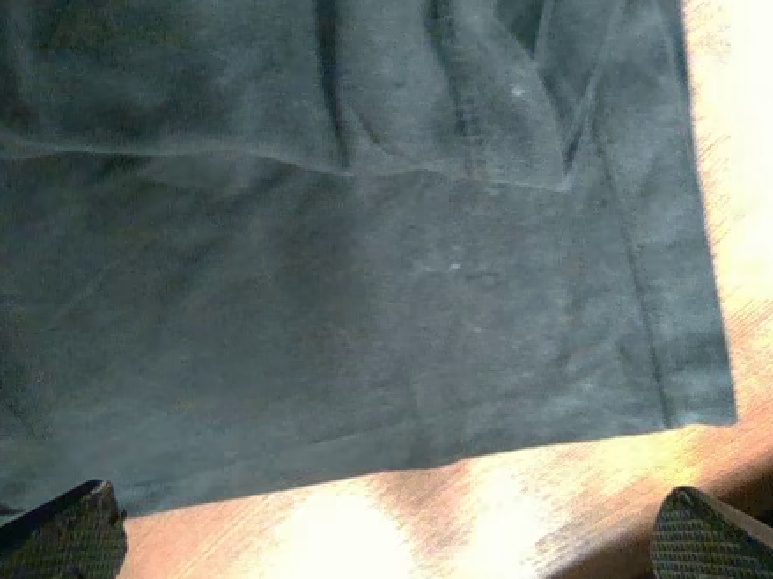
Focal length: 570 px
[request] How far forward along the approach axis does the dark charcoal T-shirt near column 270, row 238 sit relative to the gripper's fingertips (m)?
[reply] 0.135 m.
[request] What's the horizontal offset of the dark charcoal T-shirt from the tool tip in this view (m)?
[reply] Left by 0.045 m.
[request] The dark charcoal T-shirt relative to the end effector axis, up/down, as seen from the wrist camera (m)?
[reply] Up by 0.004 m.
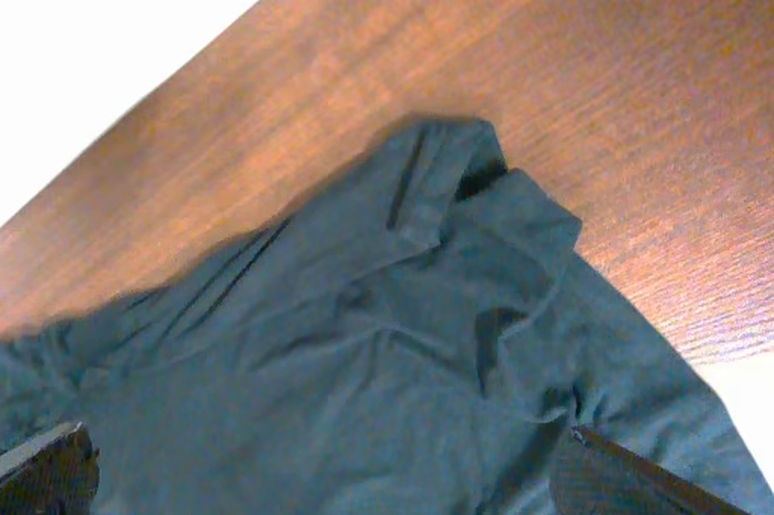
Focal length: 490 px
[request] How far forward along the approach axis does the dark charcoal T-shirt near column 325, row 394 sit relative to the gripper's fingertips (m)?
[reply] 0.249 m.
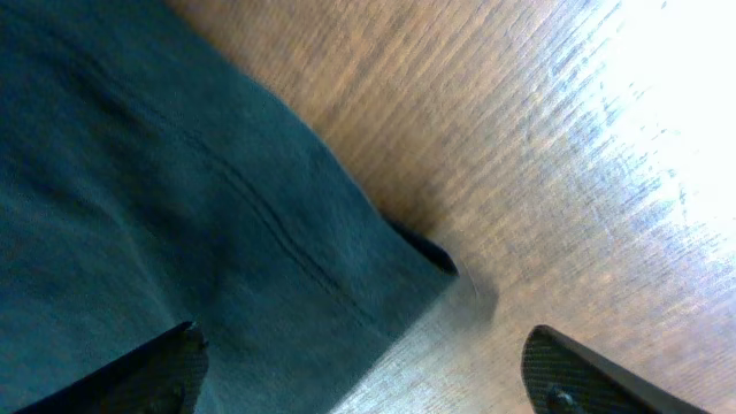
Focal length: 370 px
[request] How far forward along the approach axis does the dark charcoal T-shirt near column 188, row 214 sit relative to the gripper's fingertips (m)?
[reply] 0.017 m.
